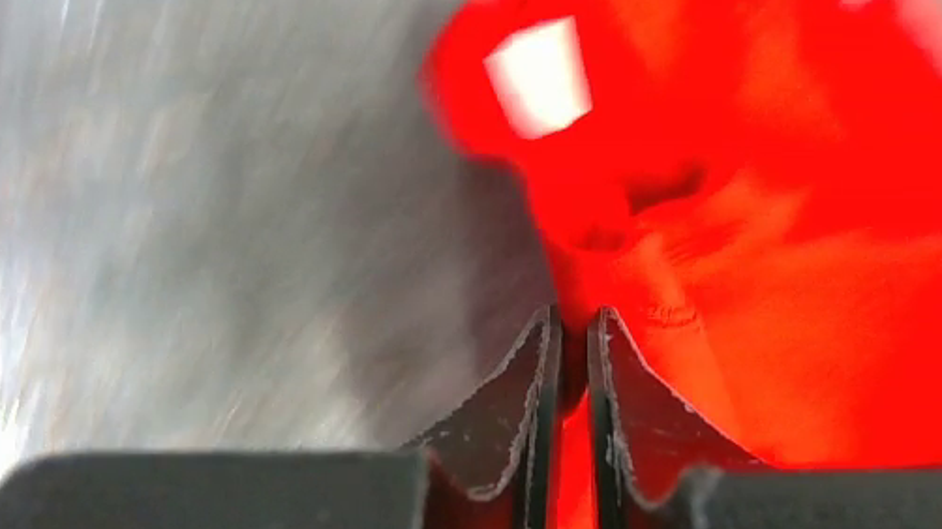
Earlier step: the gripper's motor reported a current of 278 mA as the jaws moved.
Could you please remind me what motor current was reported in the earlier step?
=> The reported motor current was 278 mA.
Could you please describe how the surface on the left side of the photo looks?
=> It is a blurry grey surface with lighter, streaky patches.
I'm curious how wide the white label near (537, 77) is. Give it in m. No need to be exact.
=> 0.03 m
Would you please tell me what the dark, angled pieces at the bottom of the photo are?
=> They appear to be the two jaws of the gripper.
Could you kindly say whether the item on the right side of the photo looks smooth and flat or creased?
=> It looks creased, with visible folds.
